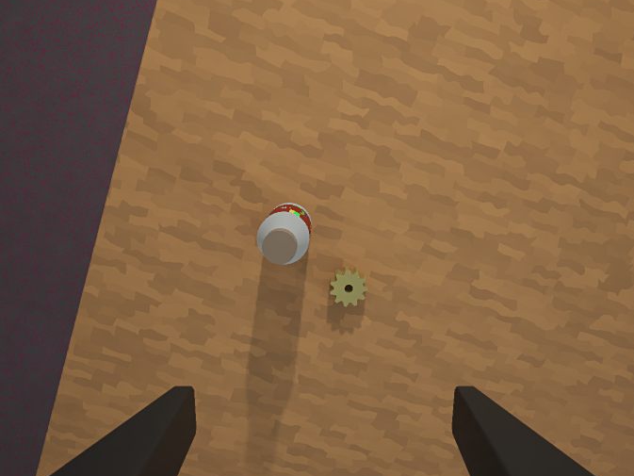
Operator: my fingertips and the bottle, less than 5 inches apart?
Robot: no
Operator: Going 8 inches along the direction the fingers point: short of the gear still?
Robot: yes
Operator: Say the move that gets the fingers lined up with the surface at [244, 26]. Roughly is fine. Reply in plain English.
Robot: About 3 inches left and 7 inches up.
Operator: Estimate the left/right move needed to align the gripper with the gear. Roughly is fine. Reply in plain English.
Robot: It's 1 inch right.
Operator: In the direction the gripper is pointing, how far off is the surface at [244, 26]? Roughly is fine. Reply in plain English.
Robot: Looks like 16 inches.
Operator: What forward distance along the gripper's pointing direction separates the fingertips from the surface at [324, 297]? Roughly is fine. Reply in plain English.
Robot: Roughly 16 inches ahead of the tips.
